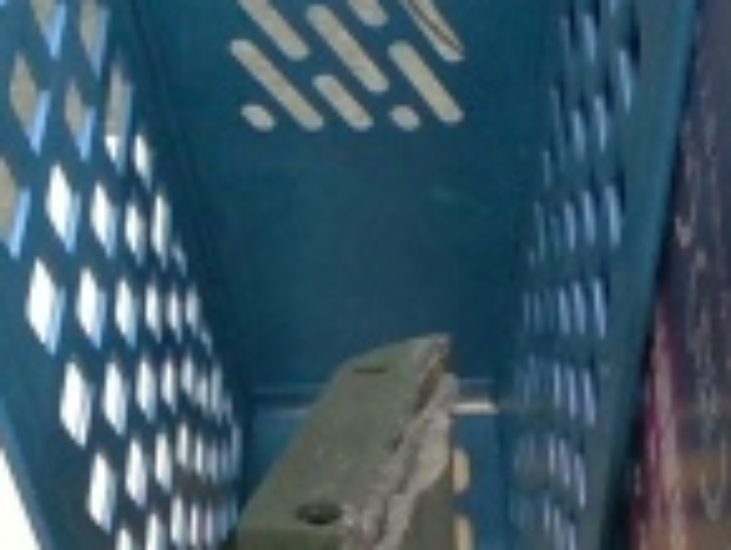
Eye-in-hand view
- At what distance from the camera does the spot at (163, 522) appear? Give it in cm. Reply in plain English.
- The spot at (163, 522) has a depth from the camera of 23.9 cm.
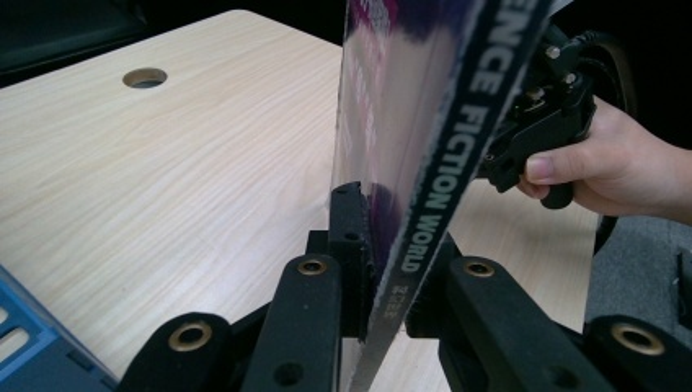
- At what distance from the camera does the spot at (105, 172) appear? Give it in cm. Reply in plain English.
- The spot at (105, 172) has a depth from the camera of 32.1 cm.
